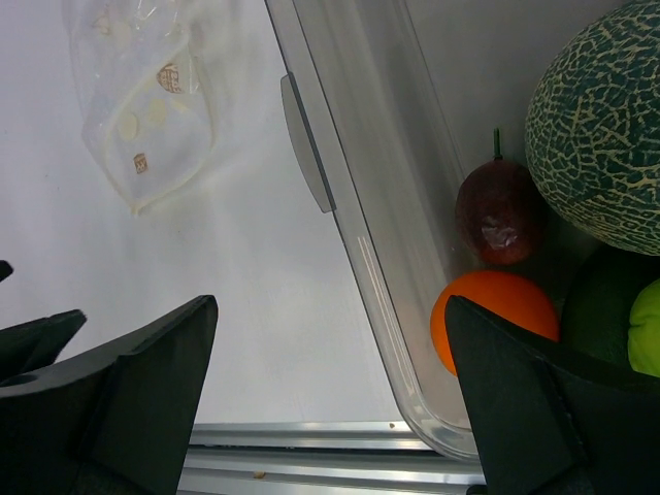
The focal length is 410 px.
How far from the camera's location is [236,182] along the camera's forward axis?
0.39 metres

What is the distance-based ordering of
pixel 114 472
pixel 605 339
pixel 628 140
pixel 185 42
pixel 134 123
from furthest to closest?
pixel 134 123
pixel 185 42
pixel 605 339
pixel 628 140
pixel 114 472

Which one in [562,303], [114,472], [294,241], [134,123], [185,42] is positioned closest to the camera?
[114,472]

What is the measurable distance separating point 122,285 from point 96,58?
10.36 inches

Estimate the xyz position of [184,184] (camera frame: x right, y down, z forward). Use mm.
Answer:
(-156, -70, 418)

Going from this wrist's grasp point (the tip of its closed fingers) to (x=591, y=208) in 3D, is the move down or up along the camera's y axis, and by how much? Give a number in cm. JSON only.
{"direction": "up", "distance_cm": 3.8}

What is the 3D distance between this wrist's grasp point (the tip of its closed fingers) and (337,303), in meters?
0.21

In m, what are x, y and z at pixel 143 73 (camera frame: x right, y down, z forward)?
(-0.202, -0.190, 0.425)

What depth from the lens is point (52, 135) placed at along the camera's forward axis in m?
0.51

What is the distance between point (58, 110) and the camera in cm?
49.9

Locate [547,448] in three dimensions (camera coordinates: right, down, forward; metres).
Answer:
(0.042, 0.039, 0.080)

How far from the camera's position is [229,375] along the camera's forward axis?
423mm

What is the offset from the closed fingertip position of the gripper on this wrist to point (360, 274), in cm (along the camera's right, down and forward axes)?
(1.7, -0.6, 9.2)

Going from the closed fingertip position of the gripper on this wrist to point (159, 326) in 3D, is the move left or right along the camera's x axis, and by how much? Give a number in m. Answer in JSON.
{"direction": "left", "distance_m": 0.046}

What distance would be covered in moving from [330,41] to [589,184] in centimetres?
23.9

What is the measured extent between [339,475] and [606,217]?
325mm

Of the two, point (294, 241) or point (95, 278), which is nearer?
point (294, 241)

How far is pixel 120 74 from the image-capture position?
0.44 metres

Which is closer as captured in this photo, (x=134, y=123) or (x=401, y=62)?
(x=401, y=62)

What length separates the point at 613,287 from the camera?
21.2 centimetres

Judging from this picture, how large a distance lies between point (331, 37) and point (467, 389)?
11.77 inches

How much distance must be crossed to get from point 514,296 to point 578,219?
0.06 meters

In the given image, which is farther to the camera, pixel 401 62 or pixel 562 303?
pixel 401 62

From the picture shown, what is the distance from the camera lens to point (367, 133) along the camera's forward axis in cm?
32.2

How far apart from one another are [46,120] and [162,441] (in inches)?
22.28

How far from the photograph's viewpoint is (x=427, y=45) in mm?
294

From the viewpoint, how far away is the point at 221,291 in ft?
1.35
